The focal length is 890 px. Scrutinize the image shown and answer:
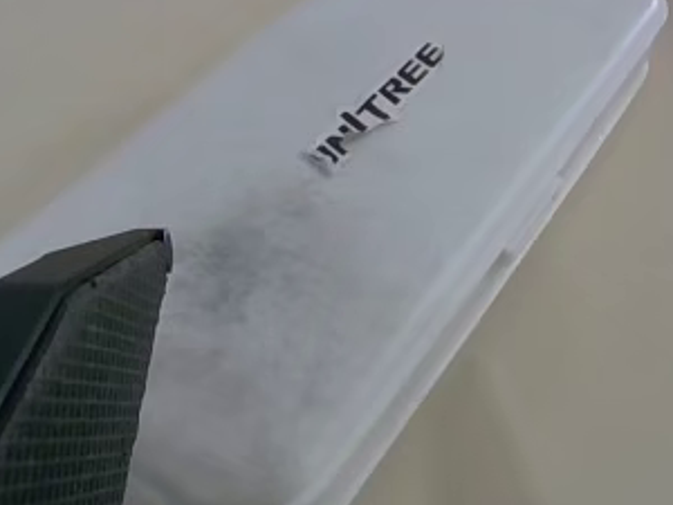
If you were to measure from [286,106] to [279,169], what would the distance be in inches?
0.71

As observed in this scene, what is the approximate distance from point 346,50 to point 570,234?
0.060m

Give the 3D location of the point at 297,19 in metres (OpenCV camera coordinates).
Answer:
(-0.008, -0.051, 0.190)

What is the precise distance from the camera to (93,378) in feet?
0.263

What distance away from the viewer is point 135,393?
9.3 cm

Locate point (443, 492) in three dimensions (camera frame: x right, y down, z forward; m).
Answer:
(0.018, 0.039, 0.146)

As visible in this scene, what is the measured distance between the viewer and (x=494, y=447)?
0.151m

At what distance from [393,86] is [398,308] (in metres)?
0.055

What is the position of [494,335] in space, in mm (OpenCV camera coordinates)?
(30, 16, 166)

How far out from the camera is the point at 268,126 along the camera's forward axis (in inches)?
6.55

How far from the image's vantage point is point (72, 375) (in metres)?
0.075

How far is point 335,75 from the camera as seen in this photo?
176mm

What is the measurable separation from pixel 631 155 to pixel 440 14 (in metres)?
0.054

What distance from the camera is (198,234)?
148 mm

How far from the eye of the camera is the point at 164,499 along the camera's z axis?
0.123 meters

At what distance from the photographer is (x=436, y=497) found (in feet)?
0.479
